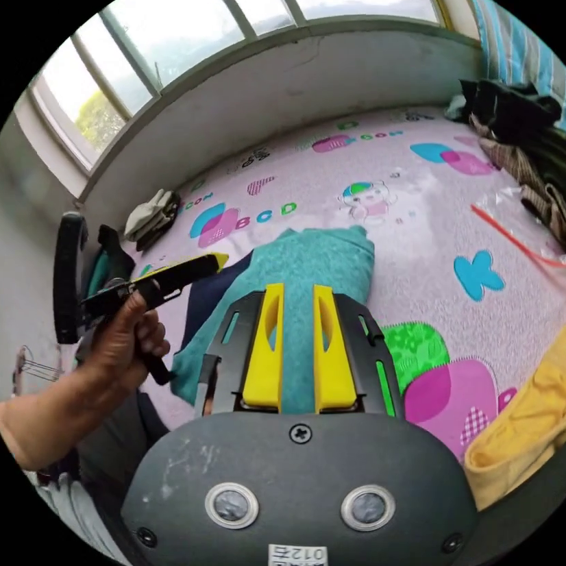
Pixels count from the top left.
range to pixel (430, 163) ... 35.1 cm.
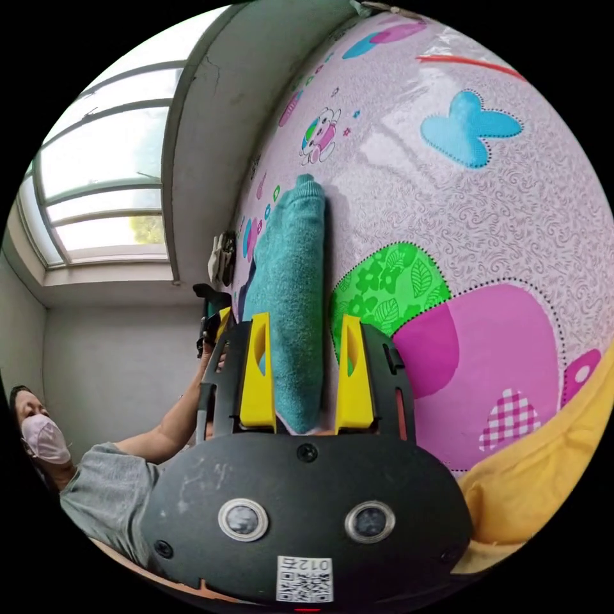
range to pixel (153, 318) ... 171.6 cm.
